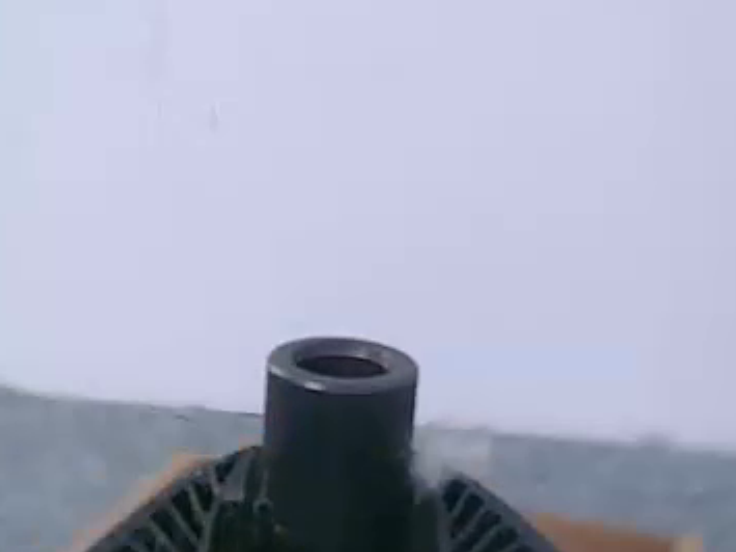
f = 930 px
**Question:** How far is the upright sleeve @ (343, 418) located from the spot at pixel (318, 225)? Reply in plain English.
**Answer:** I get 26.7 cm.

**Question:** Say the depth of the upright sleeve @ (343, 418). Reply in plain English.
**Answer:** The upright sleeve @ (343, 418) sits about 10.3 cm away.

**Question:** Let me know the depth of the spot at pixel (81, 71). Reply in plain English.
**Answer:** Looks like 37.1 cm.

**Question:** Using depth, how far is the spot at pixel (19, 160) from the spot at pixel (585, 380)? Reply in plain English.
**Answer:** Close to 24.6 cm.

